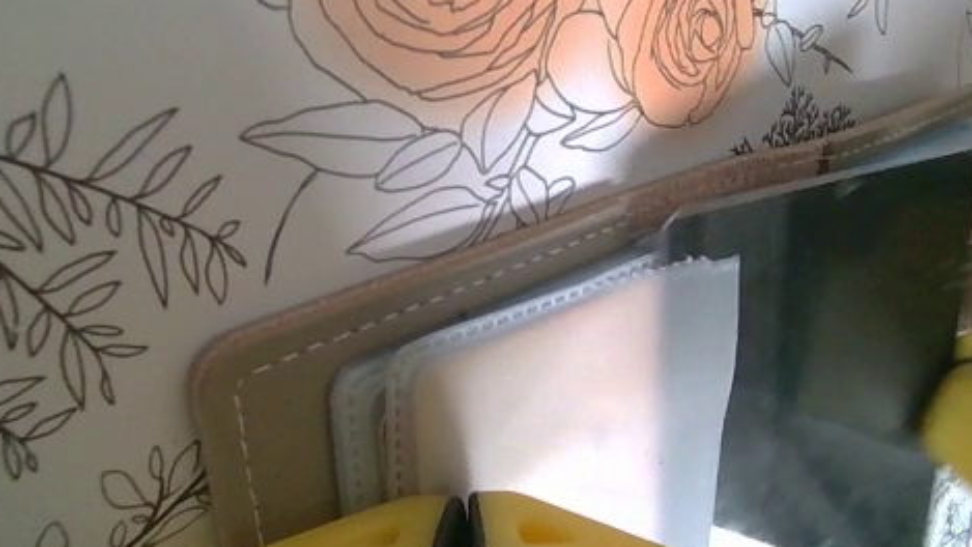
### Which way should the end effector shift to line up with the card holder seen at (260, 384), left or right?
left

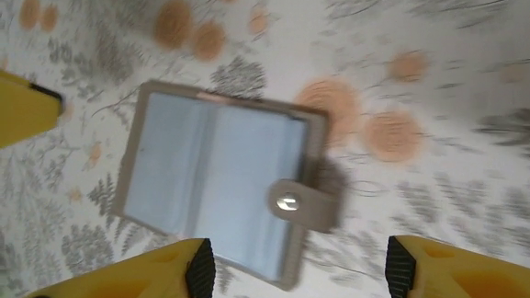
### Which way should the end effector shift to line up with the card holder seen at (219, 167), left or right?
left

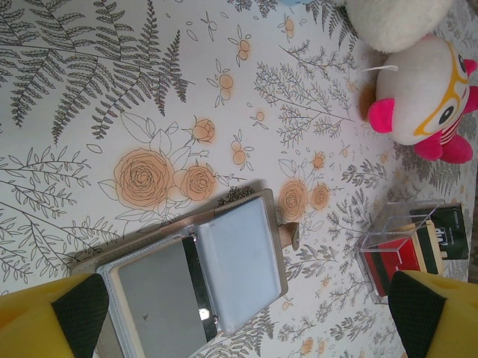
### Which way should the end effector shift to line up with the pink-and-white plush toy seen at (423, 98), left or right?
right

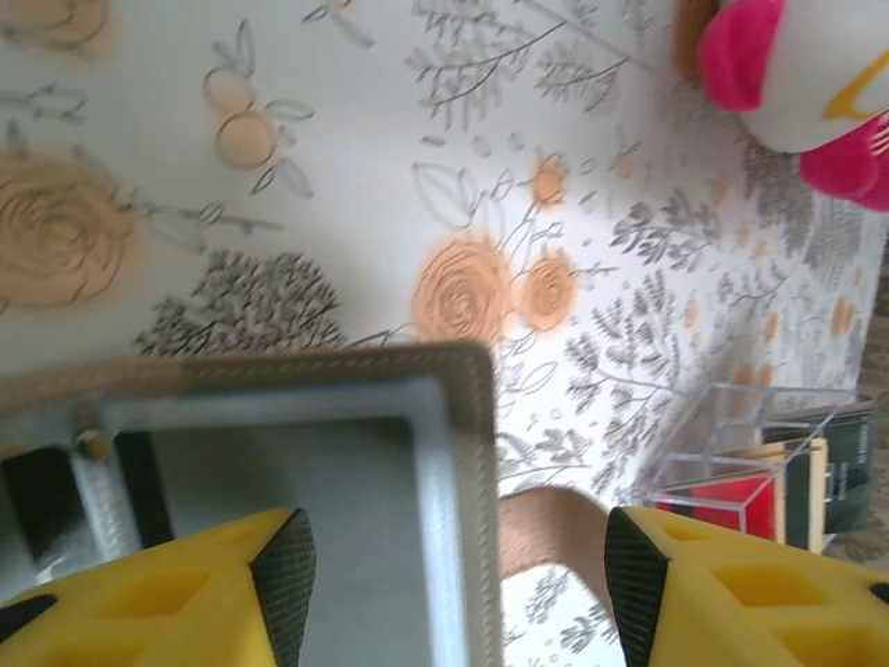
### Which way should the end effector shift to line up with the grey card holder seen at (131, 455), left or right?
left

